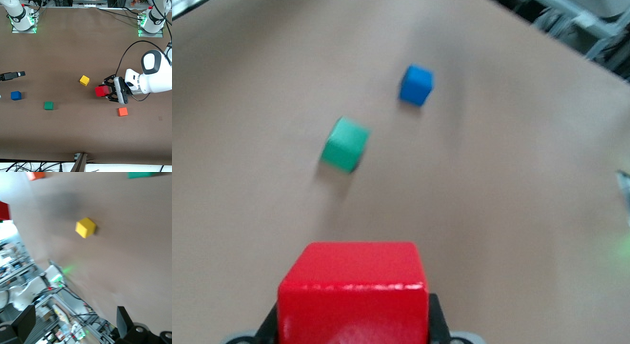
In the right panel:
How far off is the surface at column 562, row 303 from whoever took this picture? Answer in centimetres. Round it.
Along the camera's viewing axis, the surface at column 562, row 303 is 56 cm out.
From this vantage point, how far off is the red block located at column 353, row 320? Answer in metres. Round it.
Seen from the camera, the red block located at column 353, row 320 lies at a depth of 0.12 m.
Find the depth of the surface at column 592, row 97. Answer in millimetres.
From where the picture was taken, the surface at column 592, row 97 is about 1152 mm away.
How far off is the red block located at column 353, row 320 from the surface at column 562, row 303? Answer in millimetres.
Going straight from the surface at column 562, row 303 to the red block located at column 353, row 320 covers 530 mm.
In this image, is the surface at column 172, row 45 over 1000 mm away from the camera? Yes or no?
No
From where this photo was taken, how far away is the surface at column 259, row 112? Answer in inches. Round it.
The z-distance from the camera to the surface at column 259, row 112 is 21 in.
